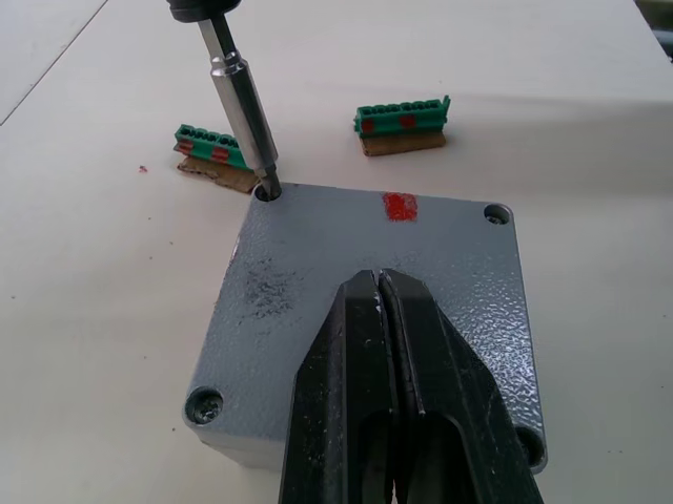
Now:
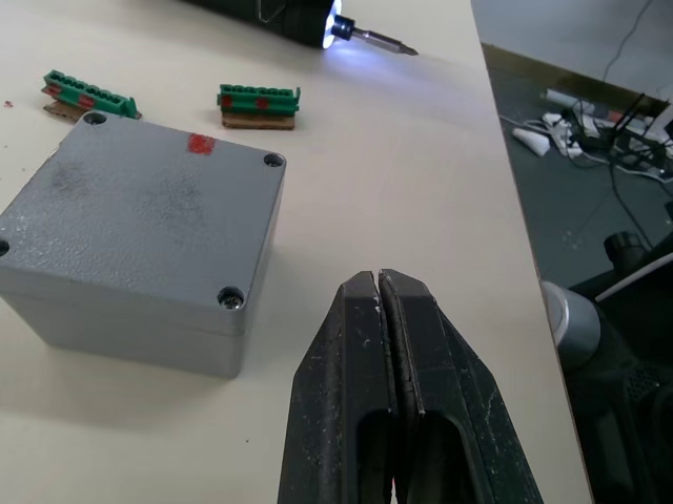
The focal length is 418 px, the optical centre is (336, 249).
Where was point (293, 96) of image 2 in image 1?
[442, 106]
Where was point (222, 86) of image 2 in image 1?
[360, 109]
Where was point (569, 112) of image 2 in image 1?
out of view
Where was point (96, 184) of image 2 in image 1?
[296, 287]
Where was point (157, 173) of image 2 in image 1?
[363, 259]
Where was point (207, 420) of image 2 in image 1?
out of view
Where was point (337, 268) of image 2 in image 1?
[557, 327]
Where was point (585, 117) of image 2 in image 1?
out of view
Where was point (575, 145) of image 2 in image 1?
out of view
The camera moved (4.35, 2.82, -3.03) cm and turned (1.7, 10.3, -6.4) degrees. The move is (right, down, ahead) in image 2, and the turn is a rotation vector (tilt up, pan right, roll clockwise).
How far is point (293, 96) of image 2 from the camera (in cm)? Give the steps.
In image 1: (442, 106)
Lens distortion: small
With the camera's turn undone = (442, 106) rotated by (-1.7, -10.3, 6.4) degrees = (378, 132)
Disparity in x = 378 - 293 = 85 px
Pixels from centre = 378 - 336 = 42 px
Depth = (focal length * move right - pixels from centre * move ahead) / disparity = (418 * 4.35 - 42 * (-3.03)) / 85 = (1818.3 - (-127.26)) / 85 = 1945.56 / 85 = 22.9 cm
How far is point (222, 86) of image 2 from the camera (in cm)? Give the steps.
In image 1: (360, 109)
Lens distortion: small
With the camera's turn undone = (360, 109) rotated by (-1.7, -10.3, 6.4) degrees = (300, 122)
Disparity in x = 300 - 222 = 78 px
Pixels from centre = 300 - 336 = -36 px
Depth = (focal length * move right - pixels from centre * move ahead) / disparity = (418 * 4.35 - (-36) * (-3.03)) / 78 = (1818.3 - 109.08) / 78 = 1709.22 / 78 = 21.9 cm
